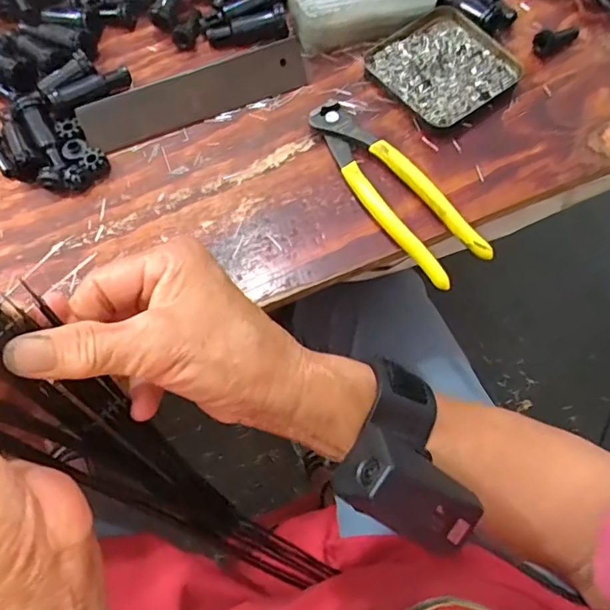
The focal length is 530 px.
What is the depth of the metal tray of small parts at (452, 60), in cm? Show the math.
Edge pixels: (396, 98), (490, 35)
Physical size across the view ~ 8.9 cm
Size in the image = sqrt((490 - 396)**2 + (98 - 35)**2) = 113 px
Depth = focal length * physical size / size in the image = 530 * 8.9 / 113 = 41.7 cm
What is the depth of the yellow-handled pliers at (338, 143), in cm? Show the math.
Edge pixels: (335, 101), (479, 258)
Physical size across the view ~ 15.1 cm
Size in the image = sqrt((479 - 335)**2 + (258 - 101)**2) = 213 px
Depth = focal length * physical size / size in the image = 530 * 15.1 / 213 = 37.6 cm
